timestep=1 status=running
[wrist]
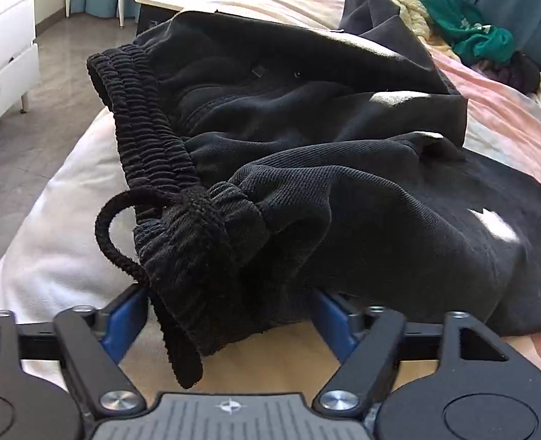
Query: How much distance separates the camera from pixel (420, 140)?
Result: Approximately 13.5 inches.
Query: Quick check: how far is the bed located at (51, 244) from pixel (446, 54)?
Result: Somewhere around 63.5 inches.
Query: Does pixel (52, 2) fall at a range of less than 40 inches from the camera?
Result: No
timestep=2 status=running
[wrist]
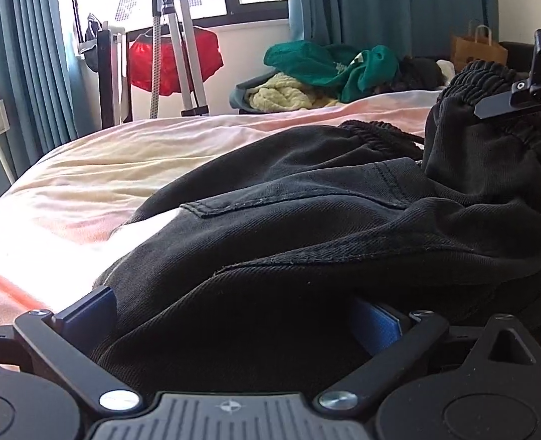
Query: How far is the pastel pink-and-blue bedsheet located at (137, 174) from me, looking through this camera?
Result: It's roughly 21.8 inches from the lens.
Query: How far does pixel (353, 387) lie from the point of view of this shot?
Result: Somewhere near 2.7 inches.
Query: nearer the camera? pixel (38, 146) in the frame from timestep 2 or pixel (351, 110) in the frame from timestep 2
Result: The closer one is pixel (351, 110) in the frame from timestep 2.
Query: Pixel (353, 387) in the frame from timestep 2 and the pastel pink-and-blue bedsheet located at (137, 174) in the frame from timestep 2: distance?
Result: About 21.4 inches, straight-line.
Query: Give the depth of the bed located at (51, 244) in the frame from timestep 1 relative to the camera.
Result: Looks like 9.4 inches.
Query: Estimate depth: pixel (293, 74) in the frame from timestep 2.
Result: I'd say 62.6 inches.
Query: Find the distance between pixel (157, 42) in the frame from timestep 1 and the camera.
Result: Roughly 12.0 inches from the viewpoint.
